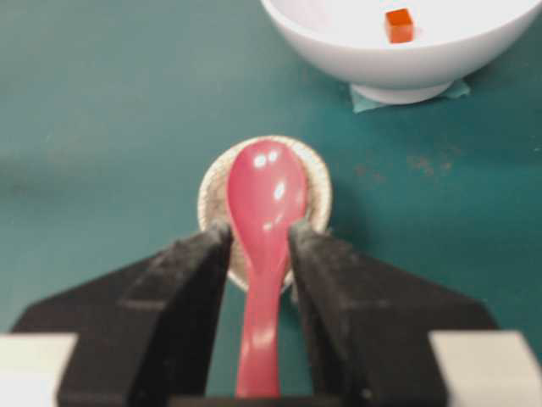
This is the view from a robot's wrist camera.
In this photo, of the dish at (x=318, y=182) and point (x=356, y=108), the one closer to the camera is the dish at (x=318, y=182).
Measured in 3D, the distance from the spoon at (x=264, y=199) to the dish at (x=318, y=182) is 1 inch.
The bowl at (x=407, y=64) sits 10 inches from the camera.
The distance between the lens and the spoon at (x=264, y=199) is 10 inches.
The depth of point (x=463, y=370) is 3 inches.
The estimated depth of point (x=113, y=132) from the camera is 14 inches.
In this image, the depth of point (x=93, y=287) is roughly 4 inches.
